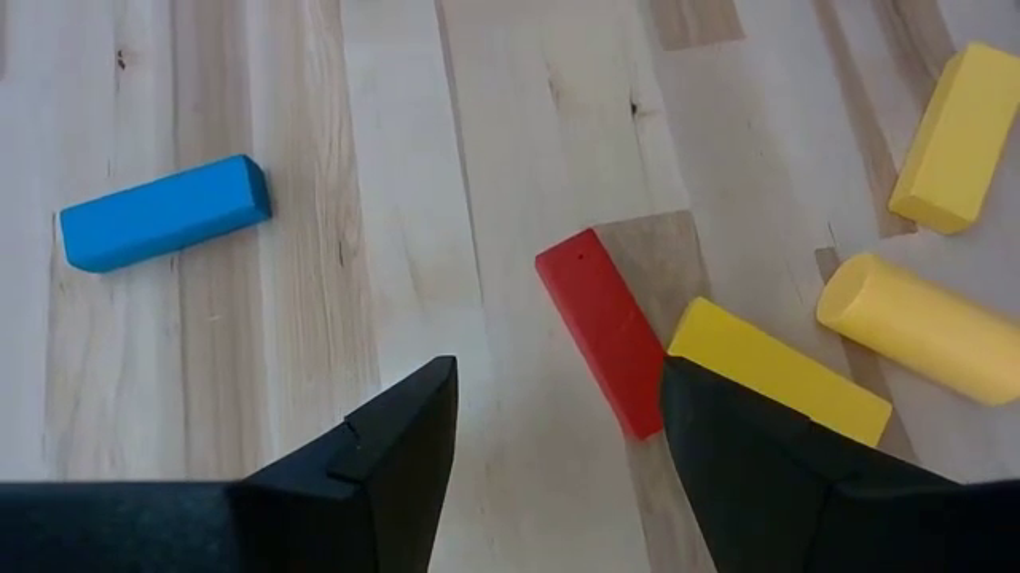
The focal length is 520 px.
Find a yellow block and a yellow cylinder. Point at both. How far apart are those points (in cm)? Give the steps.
Yellow block: pixel (780, 379), depth ≈ 17.8 cm
Yellow cylinder: pixel (917, 327), depth ≈ 16.9 cm
Offset across the image ≈ 4.5 cm
Depth offset = 17.8 − 16.9 = 0.9 cm
Total distance = √(offset across the image² + depth offset²) = √(4.5² + 0.9²) = 4.6 cm
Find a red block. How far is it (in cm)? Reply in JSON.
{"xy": [603, 330], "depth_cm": 18.5}
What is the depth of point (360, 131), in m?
0.22
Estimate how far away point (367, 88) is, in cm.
22.6
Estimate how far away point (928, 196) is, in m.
0.19
